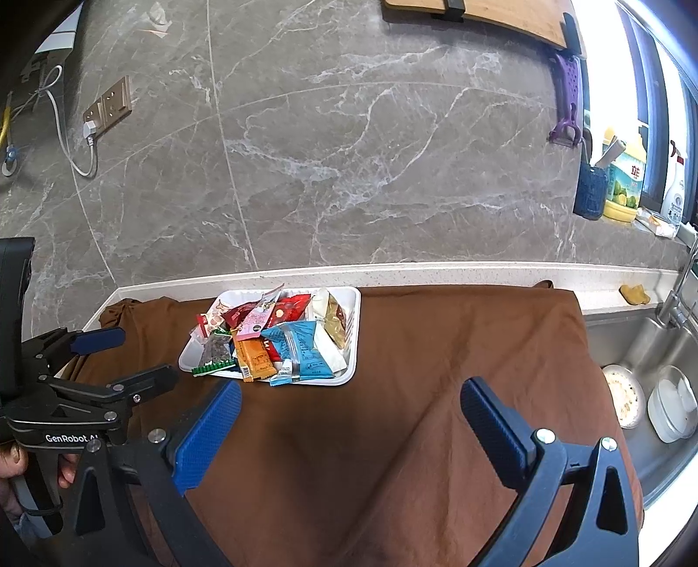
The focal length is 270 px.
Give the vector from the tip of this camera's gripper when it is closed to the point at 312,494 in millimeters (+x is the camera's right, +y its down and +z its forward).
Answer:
(-41, 175, 100)

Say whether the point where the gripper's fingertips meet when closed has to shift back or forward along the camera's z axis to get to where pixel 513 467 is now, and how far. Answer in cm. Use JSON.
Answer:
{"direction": "back", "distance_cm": 6.9}

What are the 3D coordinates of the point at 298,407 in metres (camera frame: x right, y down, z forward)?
(-0.067, 0.141, 0.323)

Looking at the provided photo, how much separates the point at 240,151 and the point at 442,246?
374 millimetres

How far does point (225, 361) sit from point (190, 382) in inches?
3.93

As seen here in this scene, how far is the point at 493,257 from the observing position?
43.8cm

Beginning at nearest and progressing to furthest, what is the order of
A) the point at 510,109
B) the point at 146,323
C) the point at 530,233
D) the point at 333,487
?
the point at 333,487 < the point at 510,109 < the point at 530,233 < the point at 146,323

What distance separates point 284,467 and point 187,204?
461mm

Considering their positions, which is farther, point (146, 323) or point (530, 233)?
point (146, 323)

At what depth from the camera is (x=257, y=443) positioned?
11.04 inches

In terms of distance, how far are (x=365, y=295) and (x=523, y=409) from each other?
0.326 metres

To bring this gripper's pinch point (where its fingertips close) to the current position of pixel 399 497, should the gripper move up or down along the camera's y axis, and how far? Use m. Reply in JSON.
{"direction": "down", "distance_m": 0.171}

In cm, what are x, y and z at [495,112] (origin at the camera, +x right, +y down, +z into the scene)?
(22.0, -28.2, 28.2)

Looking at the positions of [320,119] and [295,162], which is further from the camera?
[295,162]

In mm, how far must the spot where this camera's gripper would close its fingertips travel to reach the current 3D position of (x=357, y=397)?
219

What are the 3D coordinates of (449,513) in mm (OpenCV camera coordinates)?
(102, 220, 192)

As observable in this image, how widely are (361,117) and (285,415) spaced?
422mm

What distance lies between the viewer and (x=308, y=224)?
0.430 meters

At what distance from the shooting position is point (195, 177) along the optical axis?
0.374 m

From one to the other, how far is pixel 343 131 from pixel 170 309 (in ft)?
1.669

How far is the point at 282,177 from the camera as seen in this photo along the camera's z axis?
1.244 feet

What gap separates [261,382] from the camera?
357 mm

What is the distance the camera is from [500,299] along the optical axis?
0.431 m

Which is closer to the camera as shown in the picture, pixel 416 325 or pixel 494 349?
pixel 494 349

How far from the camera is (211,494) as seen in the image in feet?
0.704

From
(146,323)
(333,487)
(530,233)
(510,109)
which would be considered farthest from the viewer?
(146,323)

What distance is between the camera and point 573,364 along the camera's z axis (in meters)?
0.298
